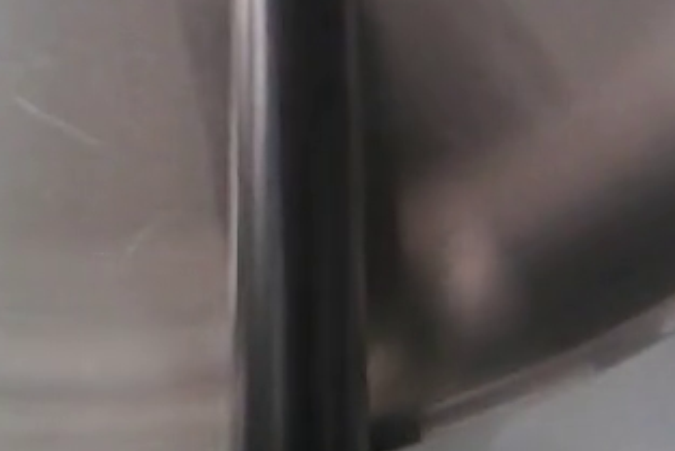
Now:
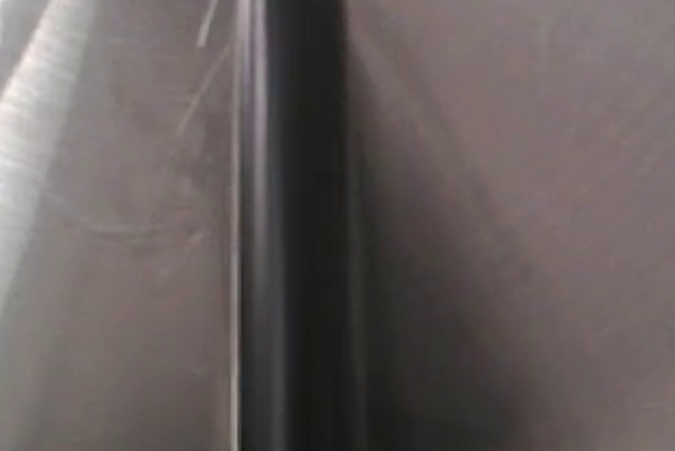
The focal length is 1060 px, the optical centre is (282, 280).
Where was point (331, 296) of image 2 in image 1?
moved
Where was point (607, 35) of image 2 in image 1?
out of view
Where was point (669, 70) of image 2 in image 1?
out of view
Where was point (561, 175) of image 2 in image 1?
out of view
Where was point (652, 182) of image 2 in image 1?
out of view
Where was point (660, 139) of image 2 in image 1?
out of view
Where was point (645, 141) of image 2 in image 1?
out of view
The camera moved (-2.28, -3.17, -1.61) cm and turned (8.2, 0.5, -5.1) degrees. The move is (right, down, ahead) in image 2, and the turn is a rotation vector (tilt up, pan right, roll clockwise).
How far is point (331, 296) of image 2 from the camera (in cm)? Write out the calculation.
Match in image 1: it moved, so can't triangulate
Depth by eye ≈ 11.5 cm
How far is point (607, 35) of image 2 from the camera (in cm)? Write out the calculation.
Match in image 1: out of view, so can't triangulate
Depth by eye ≈ 14.3 cm
